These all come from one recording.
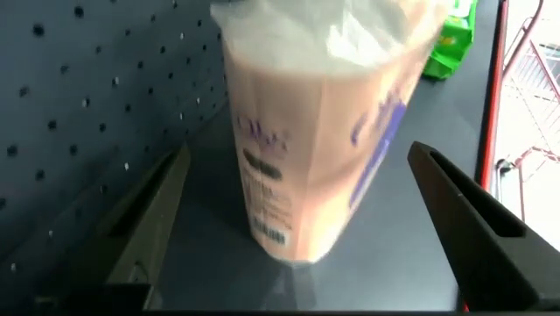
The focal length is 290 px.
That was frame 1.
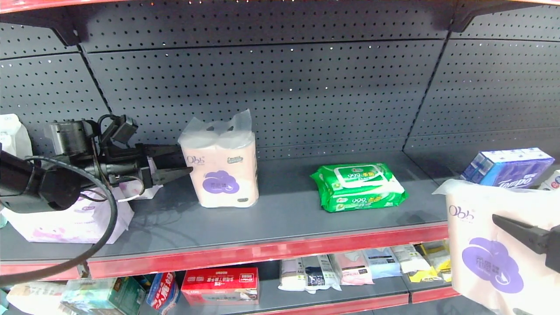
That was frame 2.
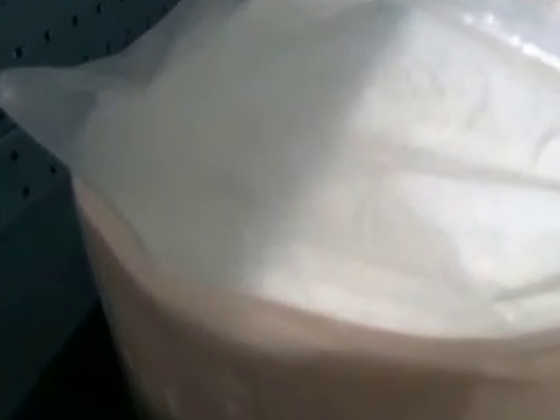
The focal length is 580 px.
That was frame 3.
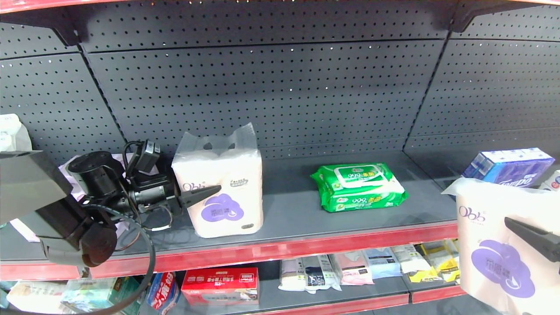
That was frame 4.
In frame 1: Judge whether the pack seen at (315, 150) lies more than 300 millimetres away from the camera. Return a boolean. False
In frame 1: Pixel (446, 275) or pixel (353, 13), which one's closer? pixel (353, 13)
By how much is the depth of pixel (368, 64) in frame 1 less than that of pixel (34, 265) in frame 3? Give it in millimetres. 239
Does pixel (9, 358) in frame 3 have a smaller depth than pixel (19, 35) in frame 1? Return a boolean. False
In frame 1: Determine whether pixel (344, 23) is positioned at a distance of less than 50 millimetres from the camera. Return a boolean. False
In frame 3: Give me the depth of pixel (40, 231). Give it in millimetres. 358
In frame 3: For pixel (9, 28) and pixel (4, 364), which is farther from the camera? pixel (9, 28)
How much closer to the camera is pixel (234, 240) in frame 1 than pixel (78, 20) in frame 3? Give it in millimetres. 135
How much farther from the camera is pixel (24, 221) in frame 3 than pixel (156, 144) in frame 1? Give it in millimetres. 84
